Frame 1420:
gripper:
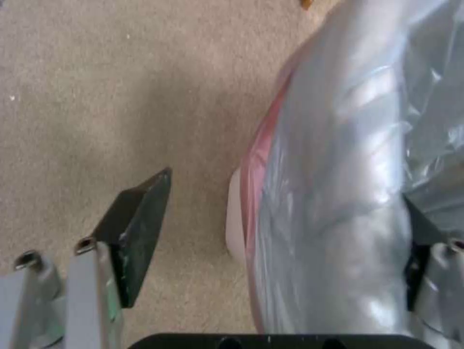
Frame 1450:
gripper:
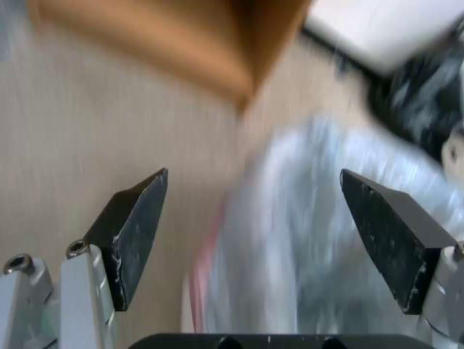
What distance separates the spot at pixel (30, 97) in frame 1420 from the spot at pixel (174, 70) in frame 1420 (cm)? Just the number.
17.2
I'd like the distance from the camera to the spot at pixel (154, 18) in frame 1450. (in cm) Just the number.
42.0
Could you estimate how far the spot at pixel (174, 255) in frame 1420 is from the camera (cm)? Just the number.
29.0
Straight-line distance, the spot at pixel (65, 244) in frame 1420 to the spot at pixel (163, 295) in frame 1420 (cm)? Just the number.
11.5
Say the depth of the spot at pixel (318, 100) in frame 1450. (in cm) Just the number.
67.9
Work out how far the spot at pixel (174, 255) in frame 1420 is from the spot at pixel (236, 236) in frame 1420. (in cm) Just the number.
8.1
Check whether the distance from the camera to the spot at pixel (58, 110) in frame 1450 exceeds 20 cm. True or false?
True.
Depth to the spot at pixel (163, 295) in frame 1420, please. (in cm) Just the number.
27.8
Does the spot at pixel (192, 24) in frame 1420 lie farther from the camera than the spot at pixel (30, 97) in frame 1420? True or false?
True.
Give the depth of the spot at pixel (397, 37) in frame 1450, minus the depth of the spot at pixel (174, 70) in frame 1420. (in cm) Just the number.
45.5
